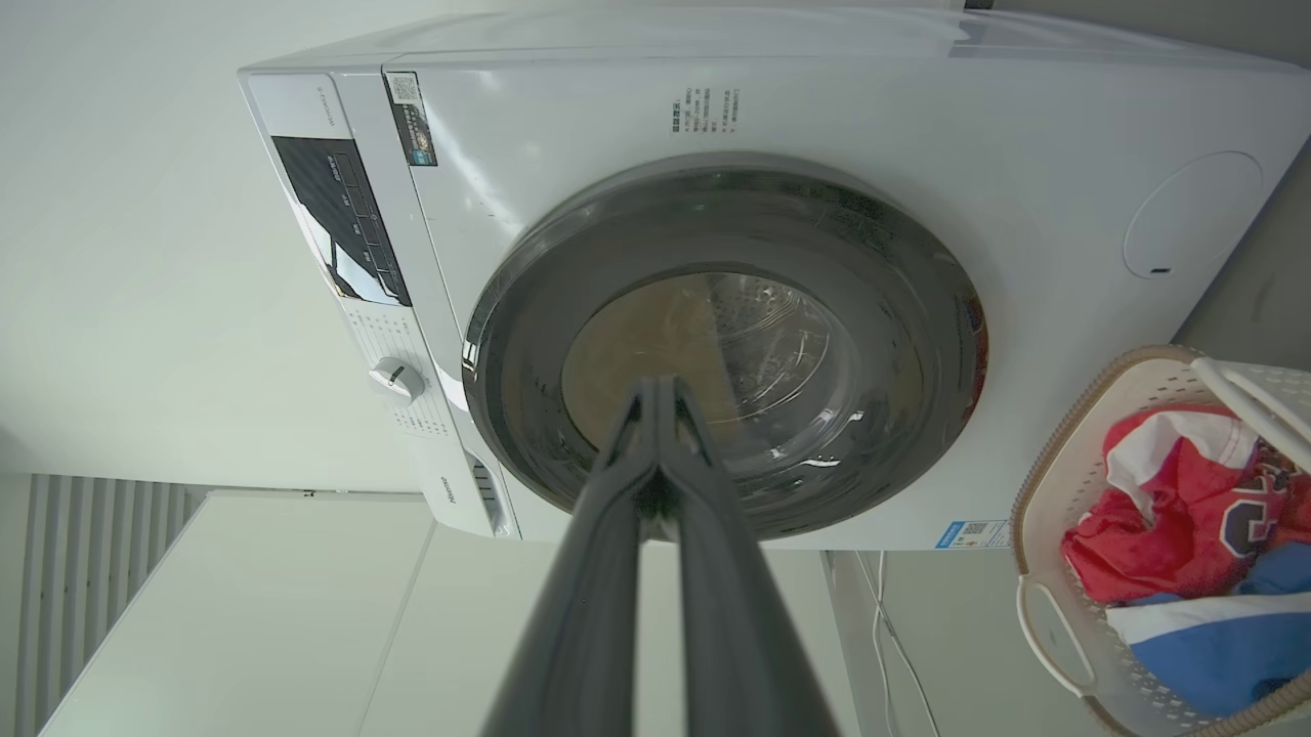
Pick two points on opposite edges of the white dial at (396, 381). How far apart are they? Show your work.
Physical size: about 5.2 cm
Edges: (377, 363), (414, 399)
Apparent size = sqrt((414 - 377)^2 + (399 - 363)^2) = 52 px
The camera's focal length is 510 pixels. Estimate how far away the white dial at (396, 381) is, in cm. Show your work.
Distance from the camera = focal length * physical size / apparent size = 510 * 5.2 / 52 = 51.0 cm
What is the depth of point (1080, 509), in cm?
51.0
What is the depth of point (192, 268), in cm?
109.9
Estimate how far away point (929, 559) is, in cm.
99.9
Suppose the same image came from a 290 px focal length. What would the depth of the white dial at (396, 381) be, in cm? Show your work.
Distance from the camera = focal length * physical size / apparent size = 290 * 5.2 / 52 = 29.0 cm
